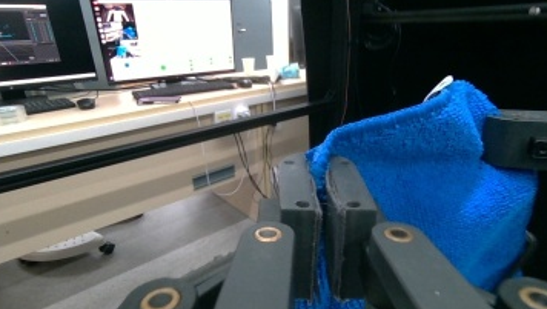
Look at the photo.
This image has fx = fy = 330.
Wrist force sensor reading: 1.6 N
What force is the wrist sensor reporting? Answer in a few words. 1.6 N
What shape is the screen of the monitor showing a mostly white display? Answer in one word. Rectangular
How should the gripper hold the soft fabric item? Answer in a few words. Pinch a fold firmly between the fingers.
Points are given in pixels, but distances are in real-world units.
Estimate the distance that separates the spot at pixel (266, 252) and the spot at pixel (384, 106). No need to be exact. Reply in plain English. Roughly 5 feet in a straight line.
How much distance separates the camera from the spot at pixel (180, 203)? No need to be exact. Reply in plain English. It's 7 feet away.
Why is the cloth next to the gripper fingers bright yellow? The cloth isn't yellow; it's blue.
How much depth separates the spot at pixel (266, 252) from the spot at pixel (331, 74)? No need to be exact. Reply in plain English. The spot at pixel (331, 74) sits 4 feet further back.
